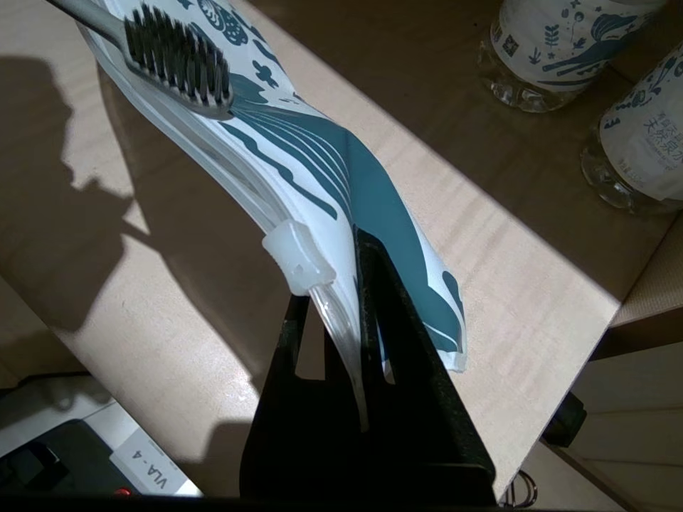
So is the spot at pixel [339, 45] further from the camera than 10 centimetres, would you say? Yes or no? yes
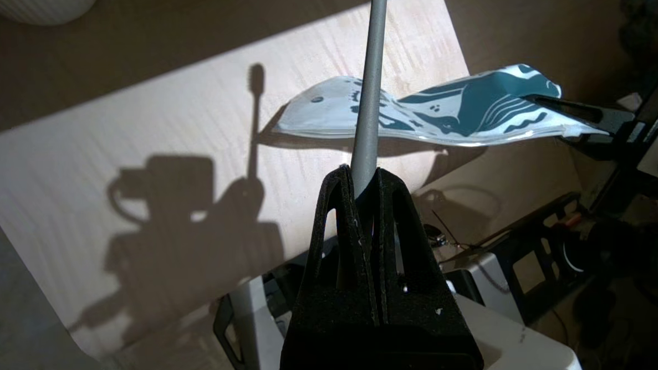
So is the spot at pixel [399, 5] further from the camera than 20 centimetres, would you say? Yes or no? yes
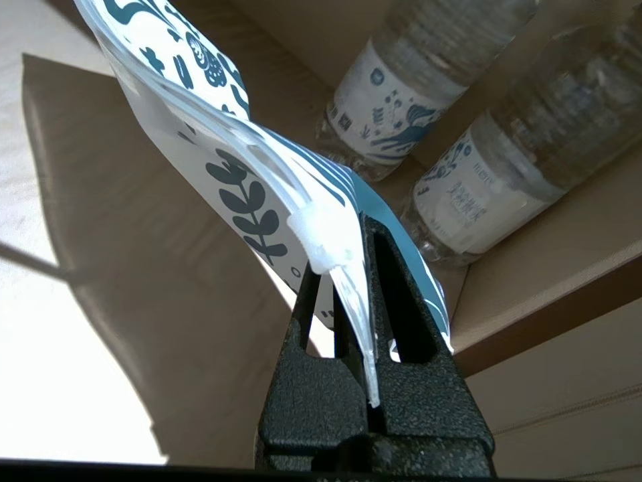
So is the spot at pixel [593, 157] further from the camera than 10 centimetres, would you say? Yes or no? yes
